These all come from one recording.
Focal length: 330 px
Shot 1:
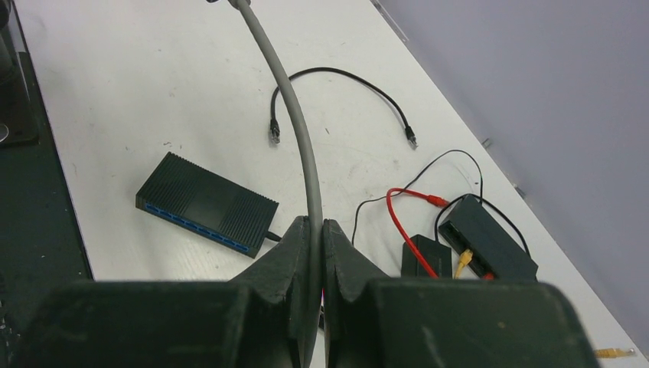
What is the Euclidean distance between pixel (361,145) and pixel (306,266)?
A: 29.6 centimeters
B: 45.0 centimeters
B
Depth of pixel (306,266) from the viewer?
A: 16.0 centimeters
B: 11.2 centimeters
B
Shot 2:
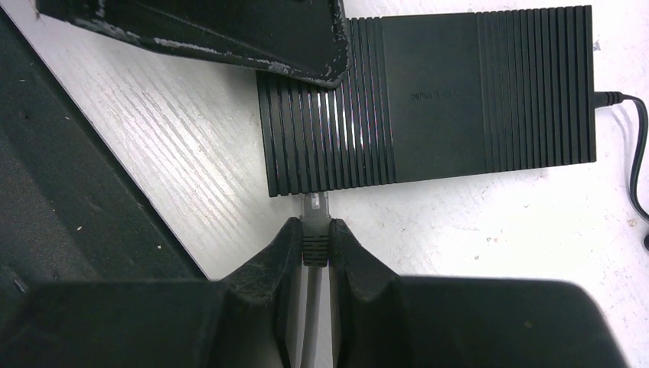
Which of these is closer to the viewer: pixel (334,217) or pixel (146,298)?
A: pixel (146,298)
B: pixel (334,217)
A
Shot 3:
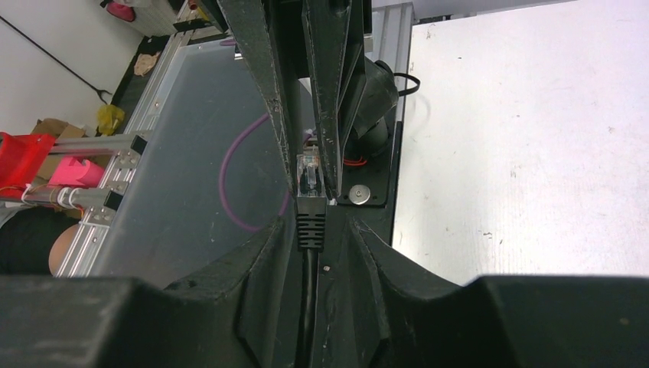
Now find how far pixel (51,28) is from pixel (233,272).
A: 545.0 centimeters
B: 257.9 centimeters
B
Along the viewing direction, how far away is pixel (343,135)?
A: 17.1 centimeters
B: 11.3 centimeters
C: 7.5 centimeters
A
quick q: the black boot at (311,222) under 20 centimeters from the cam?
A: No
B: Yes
B
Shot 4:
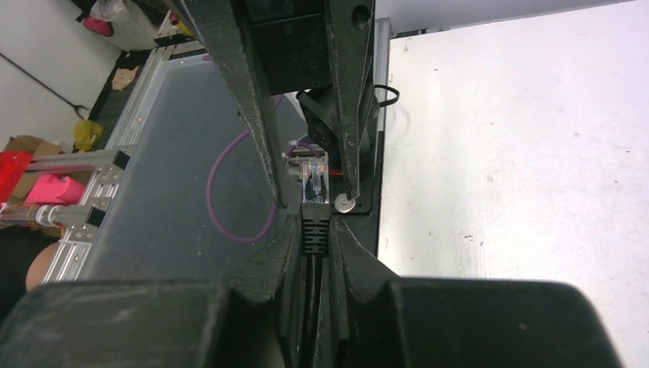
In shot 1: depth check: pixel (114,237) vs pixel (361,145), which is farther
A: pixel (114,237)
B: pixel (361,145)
B
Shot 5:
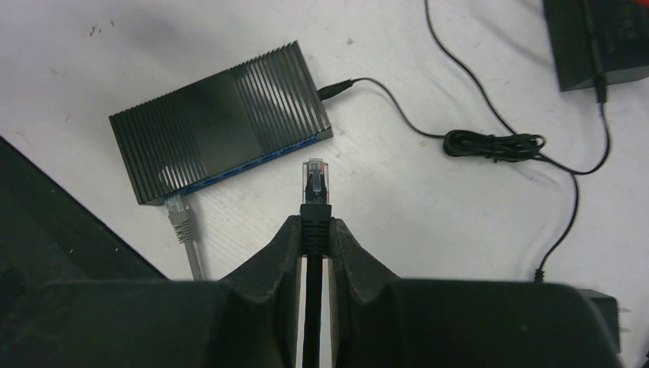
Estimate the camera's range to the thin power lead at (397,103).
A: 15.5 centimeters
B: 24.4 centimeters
B
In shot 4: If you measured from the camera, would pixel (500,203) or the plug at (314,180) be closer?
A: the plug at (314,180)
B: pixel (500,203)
A
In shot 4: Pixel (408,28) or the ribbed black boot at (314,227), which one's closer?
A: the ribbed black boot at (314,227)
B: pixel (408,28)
A
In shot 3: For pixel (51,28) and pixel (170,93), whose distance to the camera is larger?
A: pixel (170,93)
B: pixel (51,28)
B
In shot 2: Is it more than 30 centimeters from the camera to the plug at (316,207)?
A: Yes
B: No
B
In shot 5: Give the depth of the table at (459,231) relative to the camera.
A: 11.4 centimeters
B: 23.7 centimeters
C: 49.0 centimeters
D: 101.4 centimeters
B
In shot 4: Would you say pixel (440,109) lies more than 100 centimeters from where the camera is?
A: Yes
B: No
B
